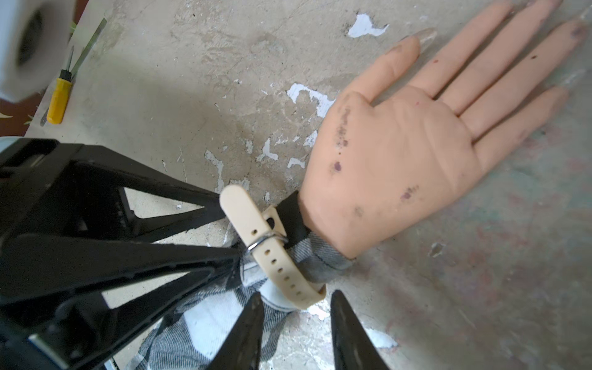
1. in the cam frame, jaws up or down toward the cream strap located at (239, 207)
up
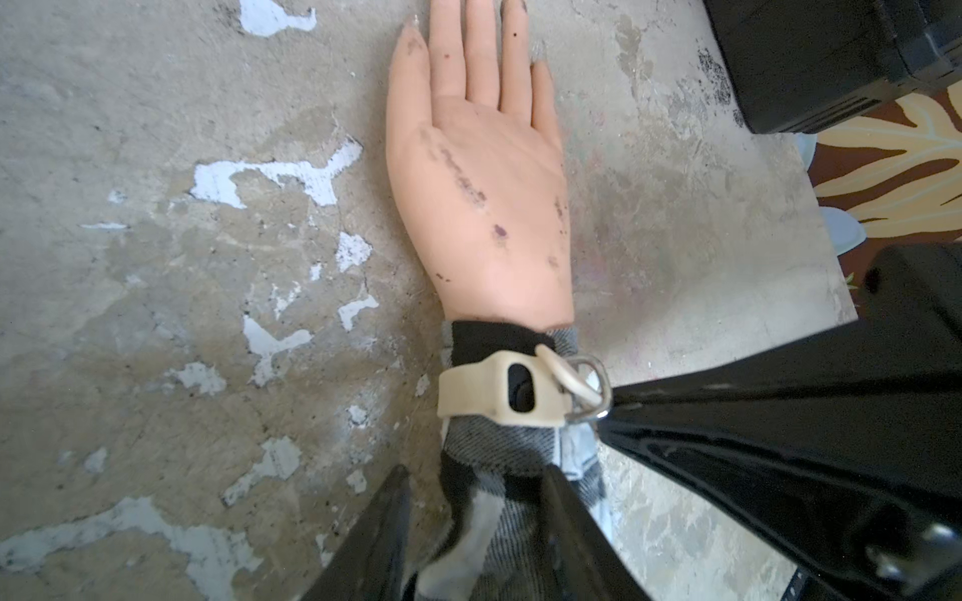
2. in the cam frame, jaws up or down toward the cream strap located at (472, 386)
up
